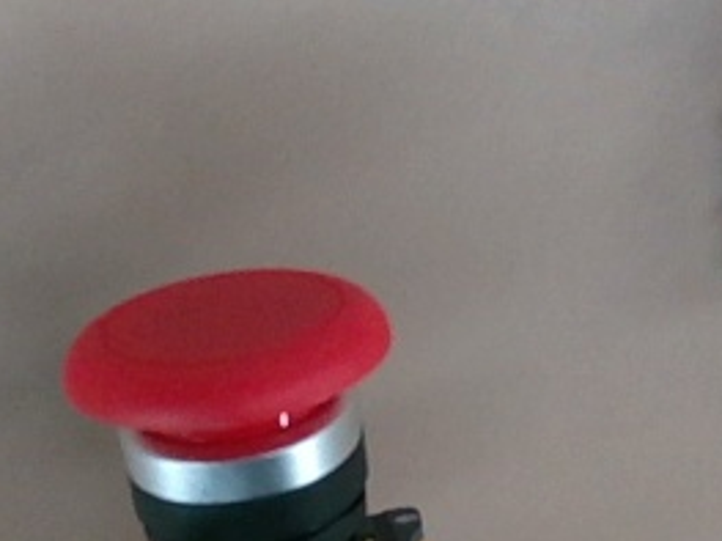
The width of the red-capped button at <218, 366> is 36 mm.
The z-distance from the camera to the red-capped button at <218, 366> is 119 mm.
